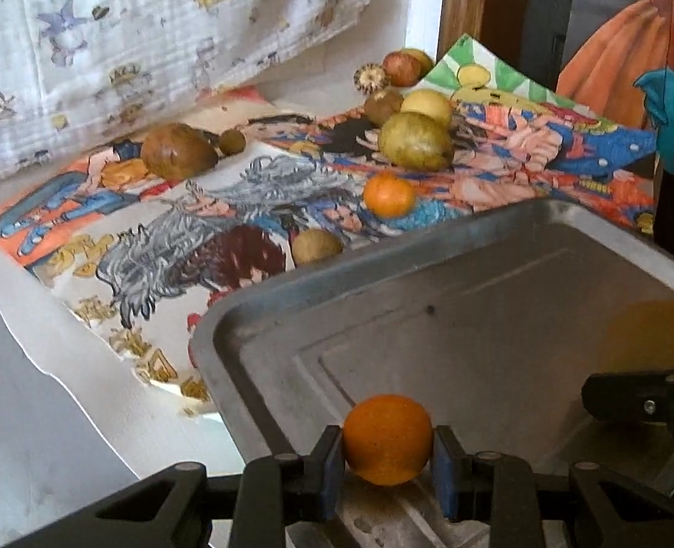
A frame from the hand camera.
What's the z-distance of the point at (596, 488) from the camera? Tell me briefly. The camera is 7.2 cm from the point at (596, 488).
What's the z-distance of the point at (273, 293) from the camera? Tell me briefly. The camera is 22.9 cm from the point at (273, 293).
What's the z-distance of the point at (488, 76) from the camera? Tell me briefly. The camera is 67.7 cm from the point at (488, 76).
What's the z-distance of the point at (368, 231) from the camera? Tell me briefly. The camera is 30.9 cm from the point at (368, 231).
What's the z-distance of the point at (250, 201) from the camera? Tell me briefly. The camera is 34.0 cm from the point at (250, 201).
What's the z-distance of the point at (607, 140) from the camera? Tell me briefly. The camera is 42.7 cm from the point at (607, 140).
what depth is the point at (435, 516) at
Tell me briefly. It's about 14.7 cm away.
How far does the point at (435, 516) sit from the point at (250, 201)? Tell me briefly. My estimate is 26.2 cm.
